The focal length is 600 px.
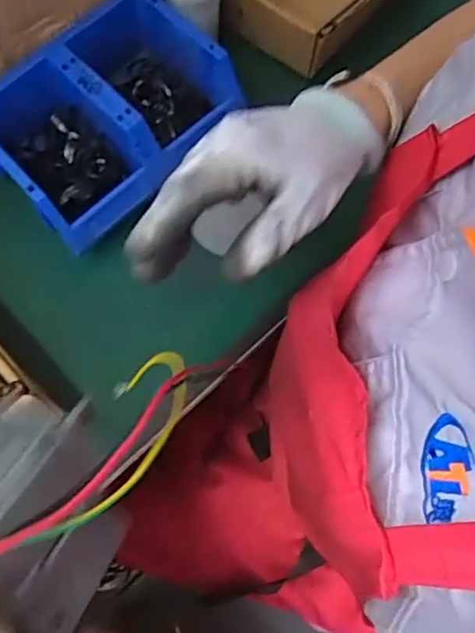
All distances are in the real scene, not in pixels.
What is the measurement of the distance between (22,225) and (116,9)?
21.1cm

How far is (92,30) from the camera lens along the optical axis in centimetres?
55.1

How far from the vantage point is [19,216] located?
22.74 inches

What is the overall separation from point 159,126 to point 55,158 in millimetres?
104

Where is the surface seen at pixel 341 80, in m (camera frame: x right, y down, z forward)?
(0.061, -0.141, 0.382)

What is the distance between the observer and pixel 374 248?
1.071 ft

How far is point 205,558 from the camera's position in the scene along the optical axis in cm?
62.5

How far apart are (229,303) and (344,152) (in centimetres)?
22.7

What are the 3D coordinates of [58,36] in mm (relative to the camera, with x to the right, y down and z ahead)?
(-159, -243, 536)

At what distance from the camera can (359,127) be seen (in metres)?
0.354

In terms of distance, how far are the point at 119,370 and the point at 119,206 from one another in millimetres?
144

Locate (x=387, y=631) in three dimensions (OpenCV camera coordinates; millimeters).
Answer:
(65, 139, 259)

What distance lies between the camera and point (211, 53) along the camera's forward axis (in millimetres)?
543

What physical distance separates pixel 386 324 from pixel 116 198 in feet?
0.992

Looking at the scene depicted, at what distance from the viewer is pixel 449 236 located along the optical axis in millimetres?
281

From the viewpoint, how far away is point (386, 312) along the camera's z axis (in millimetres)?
308

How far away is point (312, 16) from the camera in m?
0.631
